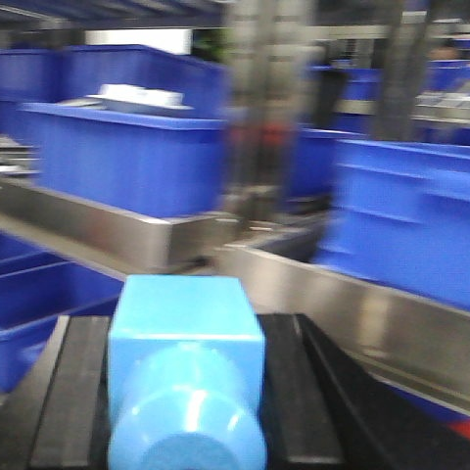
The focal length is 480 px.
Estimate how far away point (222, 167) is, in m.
0.775
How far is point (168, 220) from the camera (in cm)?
72.0
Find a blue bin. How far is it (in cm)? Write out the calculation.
Position in the image: (151, 165)
Edges: (118, 207), (127, 114)
Size in pixels = sqrt((127 - 118)^2 + (207 - 114)^2) = 93 px
Physical size: about 15.3 cm
Depth = focal length * physical size / size in pixels = 480 * 15.3 / 93 = 79.0 cm
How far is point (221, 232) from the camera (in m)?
0.733
